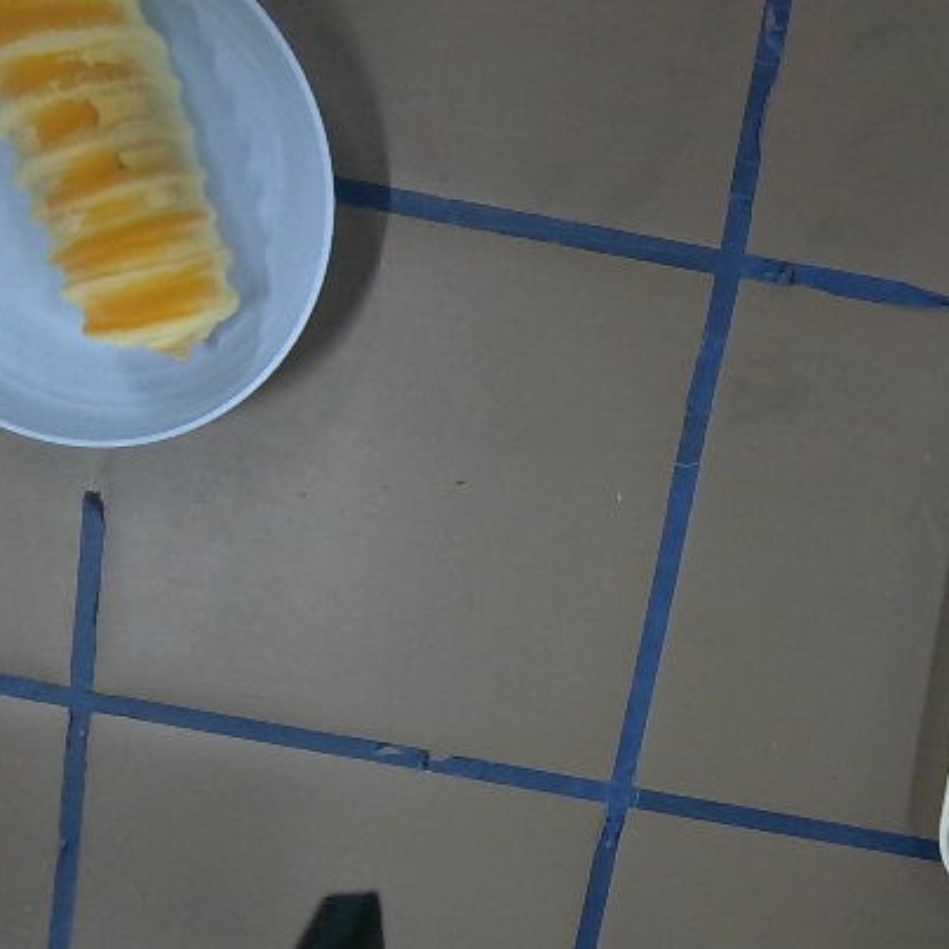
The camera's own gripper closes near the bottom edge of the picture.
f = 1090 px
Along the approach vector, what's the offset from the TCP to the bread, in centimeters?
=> 25.1
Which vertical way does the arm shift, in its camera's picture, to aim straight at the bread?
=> up
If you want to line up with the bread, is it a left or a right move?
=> left
